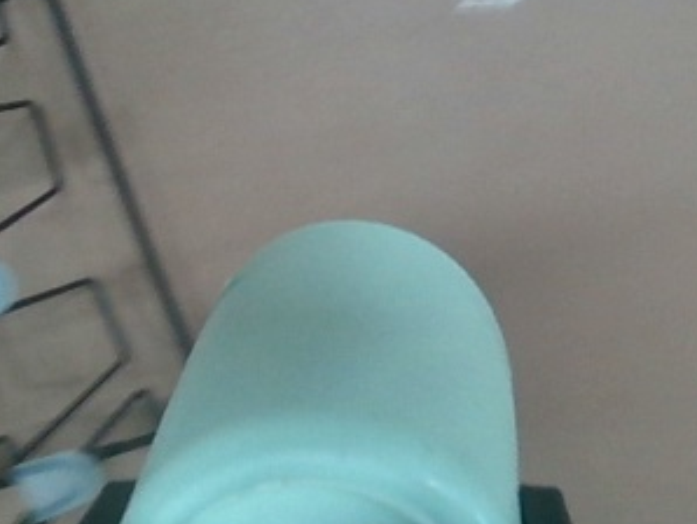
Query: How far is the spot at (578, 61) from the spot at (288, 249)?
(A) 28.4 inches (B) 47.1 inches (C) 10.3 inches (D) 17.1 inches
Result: C
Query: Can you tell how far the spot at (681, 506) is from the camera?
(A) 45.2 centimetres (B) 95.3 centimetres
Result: A
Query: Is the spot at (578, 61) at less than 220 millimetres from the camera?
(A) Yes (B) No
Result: B
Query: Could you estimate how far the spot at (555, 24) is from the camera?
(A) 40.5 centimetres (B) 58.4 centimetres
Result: A
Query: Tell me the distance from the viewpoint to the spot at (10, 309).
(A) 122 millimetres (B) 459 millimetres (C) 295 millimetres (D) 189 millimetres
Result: B
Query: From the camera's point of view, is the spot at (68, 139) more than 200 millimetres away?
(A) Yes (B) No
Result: A
